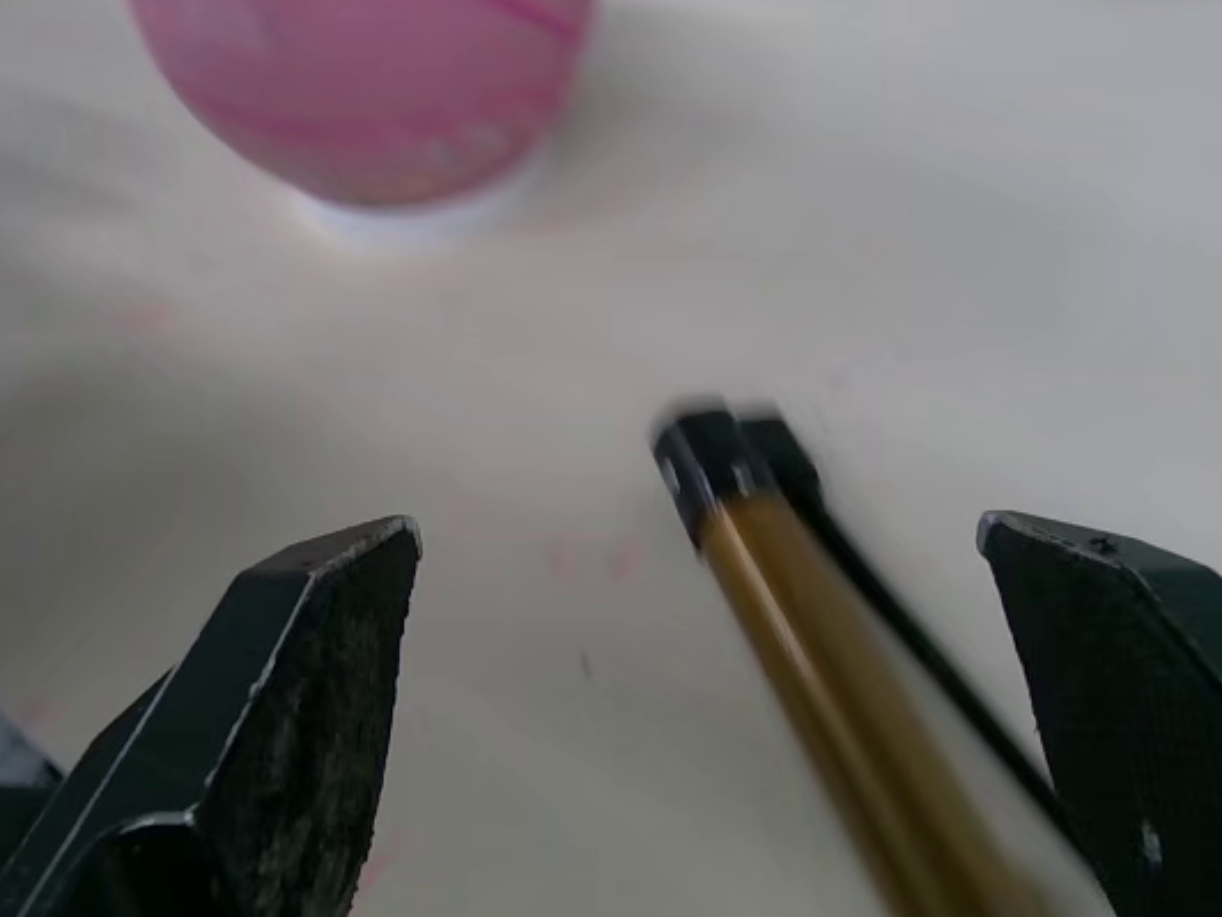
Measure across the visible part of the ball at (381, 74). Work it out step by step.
True size: about 14.4 cm
Edges: (164, 74), (573, 74)
Size in pixels = 573 - 164 = 409 px
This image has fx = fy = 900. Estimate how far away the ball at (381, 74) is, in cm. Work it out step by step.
Distance from the camera = focal length * true size / size in pixels = 900 * 14.4 / 409 = 31.7 cm
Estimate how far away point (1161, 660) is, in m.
0.07
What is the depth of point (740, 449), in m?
0.27
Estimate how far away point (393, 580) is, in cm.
9.4
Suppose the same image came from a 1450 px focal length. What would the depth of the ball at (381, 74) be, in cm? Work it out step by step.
Distance from the camera = focal length * true size / size in pixels = 1450 * 14.4 / 409 = 51.1 cm
